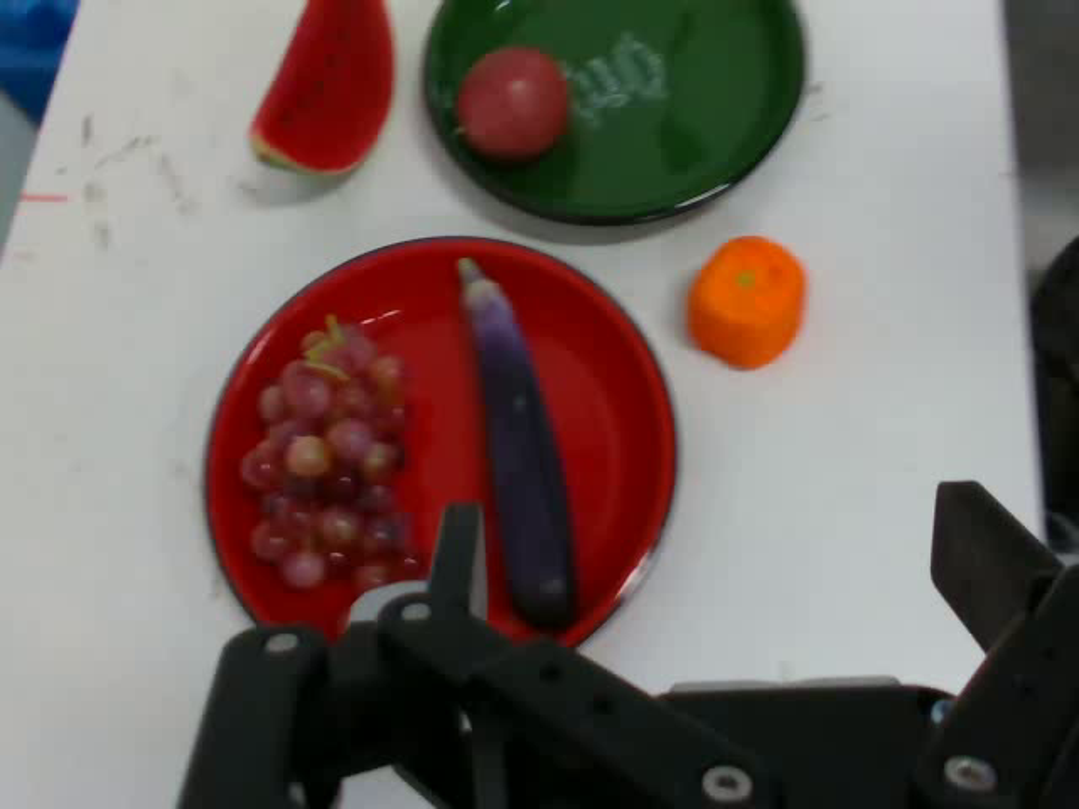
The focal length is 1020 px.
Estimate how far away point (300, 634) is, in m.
0.131
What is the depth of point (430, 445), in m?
0.551
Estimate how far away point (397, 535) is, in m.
0.502
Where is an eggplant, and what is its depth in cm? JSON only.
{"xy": [523, 450], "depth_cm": 50.7}
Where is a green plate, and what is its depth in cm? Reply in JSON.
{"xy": [687, 85], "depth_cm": 60.5}
